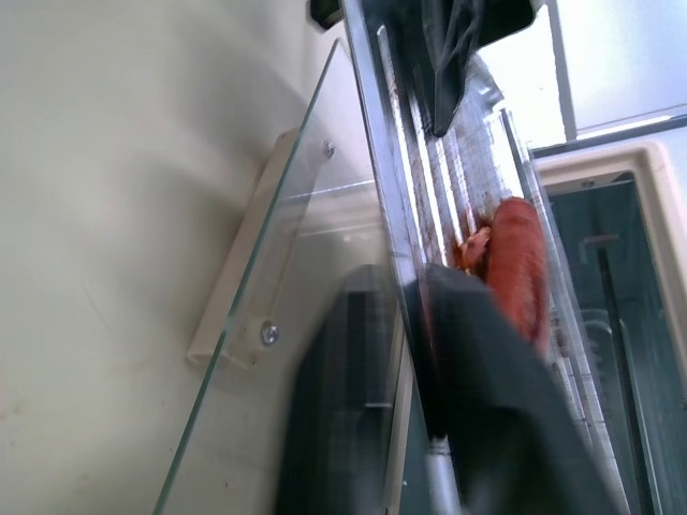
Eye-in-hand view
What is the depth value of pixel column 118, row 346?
About 0.150 m.
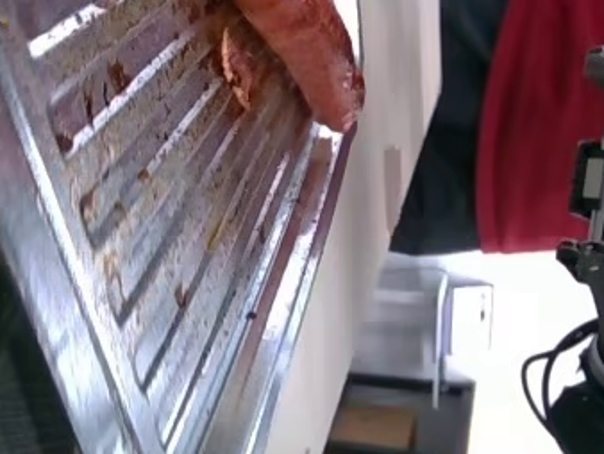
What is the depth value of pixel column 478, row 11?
About 0.809 m.
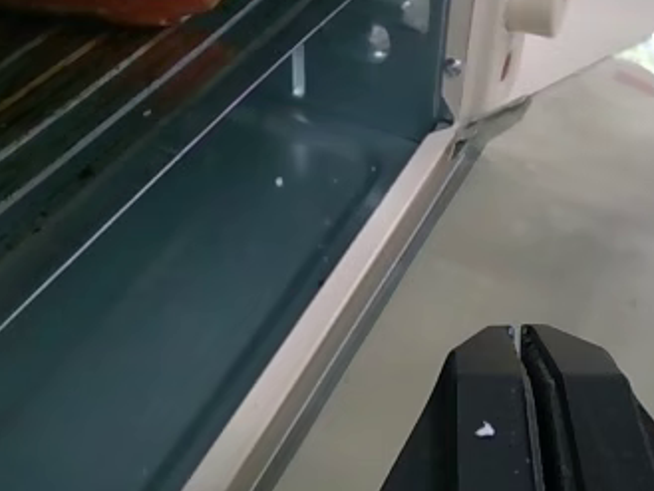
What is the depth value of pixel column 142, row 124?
About 0.229 m.
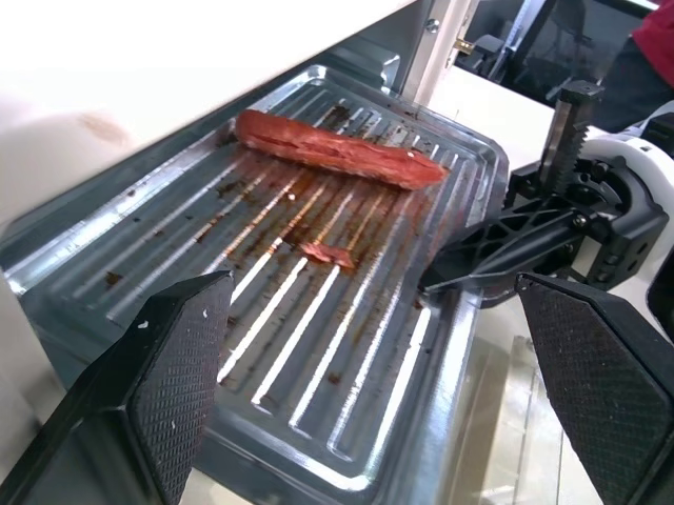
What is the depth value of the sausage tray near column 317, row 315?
About 0.163 m.
